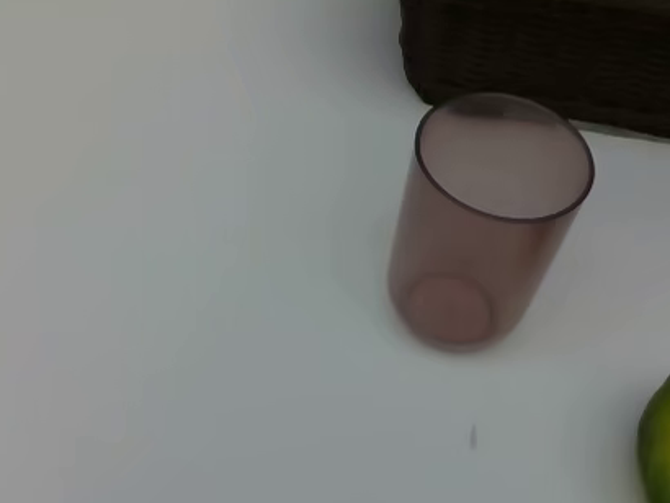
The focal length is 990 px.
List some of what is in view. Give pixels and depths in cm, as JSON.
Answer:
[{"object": "cup", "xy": [484, 216], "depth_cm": 35.3}]

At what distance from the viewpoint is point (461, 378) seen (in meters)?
0.425

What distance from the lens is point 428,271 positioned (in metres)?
0.394

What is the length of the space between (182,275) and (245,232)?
3.8cm

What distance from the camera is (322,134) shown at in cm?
51.0

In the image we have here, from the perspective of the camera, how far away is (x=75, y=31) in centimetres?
53.6

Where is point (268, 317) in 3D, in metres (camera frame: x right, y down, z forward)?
(-0.029, 0.029, 0.434)

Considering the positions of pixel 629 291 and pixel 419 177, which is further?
pixel 629 291

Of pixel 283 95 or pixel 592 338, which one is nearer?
pixel 592 338

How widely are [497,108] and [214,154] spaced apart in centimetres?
15.9

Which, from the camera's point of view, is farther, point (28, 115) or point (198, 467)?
point (28, 115)

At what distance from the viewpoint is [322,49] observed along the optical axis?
21.68 inches

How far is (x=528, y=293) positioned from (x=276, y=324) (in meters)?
0.109

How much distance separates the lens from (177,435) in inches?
15.45

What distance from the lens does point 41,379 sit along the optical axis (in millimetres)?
402

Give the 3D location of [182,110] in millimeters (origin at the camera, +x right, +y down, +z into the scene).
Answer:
(-78, -71, 509)

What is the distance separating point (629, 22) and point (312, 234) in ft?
0.574

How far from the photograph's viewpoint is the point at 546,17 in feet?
1.541
